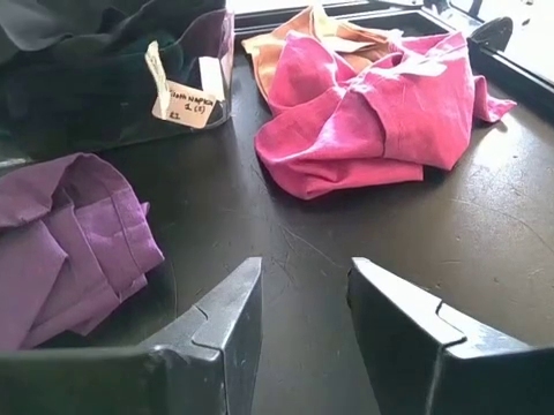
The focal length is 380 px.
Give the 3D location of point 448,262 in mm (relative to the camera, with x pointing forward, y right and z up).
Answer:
(250, 115, -37)

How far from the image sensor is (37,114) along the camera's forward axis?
0.292 m

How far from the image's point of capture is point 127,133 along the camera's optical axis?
12.73 inches

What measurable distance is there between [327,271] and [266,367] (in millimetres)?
73

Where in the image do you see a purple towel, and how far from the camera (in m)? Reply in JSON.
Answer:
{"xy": [25, 248], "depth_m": 0.203}

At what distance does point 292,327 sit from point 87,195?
15.7 centimetres

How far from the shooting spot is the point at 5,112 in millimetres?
286

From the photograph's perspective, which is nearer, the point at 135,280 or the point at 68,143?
the point at 135,280

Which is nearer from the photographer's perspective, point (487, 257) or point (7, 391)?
point (7, 391)

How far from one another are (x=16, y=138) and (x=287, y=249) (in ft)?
0.801

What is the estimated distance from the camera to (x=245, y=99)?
38.8cm

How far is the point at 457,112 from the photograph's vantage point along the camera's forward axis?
297 millimetres

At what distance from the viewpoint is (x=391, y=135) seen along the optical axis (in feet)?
0.884

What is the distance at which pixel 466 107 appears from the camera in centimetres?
30.9

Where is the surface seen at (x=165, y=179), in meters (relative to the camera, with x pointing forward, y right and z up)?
(0.302, -0.090, 0.023)

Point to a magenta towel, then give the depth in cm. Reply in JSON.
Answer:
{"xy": [372, 110], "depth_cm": 27.7}

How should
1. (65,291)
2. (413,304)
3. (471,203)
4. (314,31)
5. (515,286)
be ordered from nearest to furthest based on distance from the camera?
(413,304), (65,291), (515,286), (471,203), (314,31)

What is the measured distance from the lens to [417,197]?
29.1cm

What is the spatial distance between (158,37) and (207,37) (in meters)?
0.038
